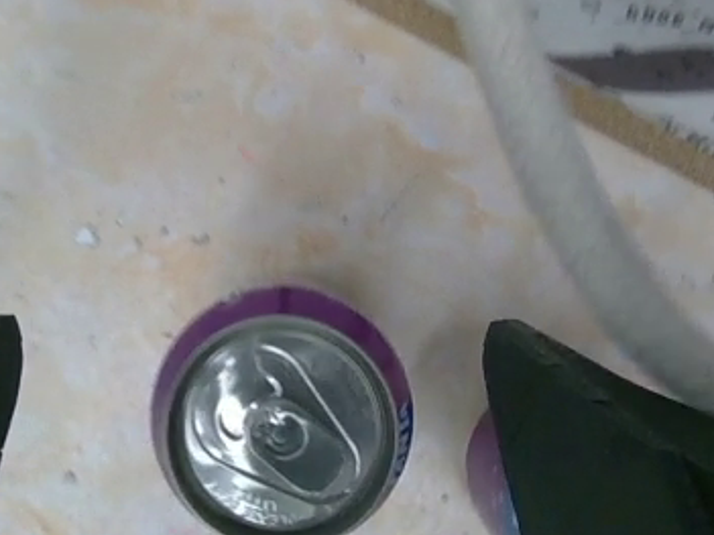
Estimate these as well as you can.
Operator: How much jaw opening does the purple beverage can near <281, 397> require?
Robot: Around 6 cm, I'd say.
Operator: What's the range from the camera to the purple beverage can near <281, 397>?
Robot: Depth: 18 cm.
